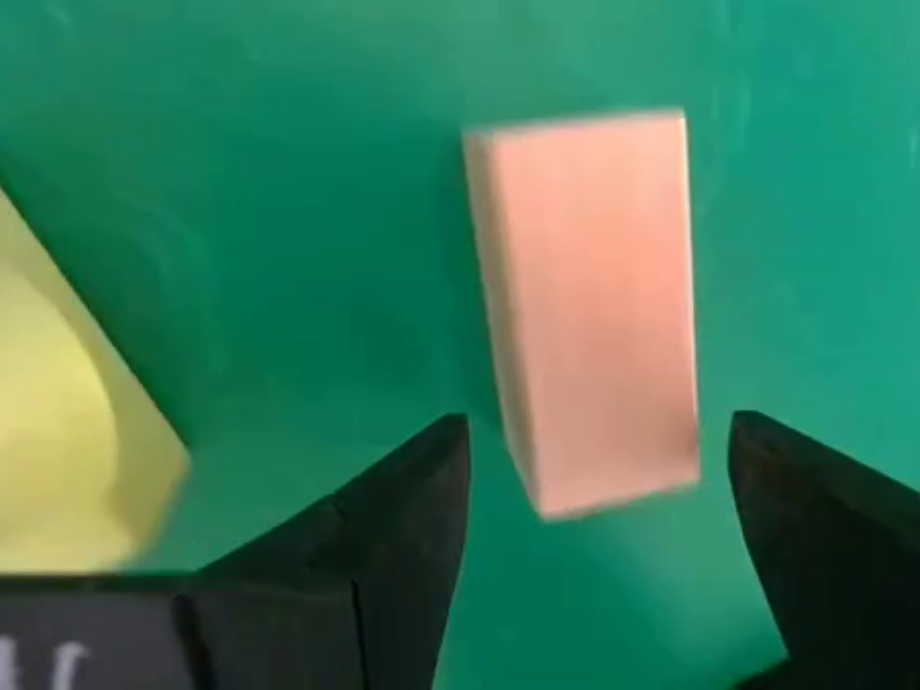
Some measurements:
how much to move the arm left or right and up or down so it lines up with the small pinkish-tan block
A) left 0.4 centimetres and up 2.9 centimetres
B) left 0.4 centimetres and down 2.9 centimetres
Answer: A
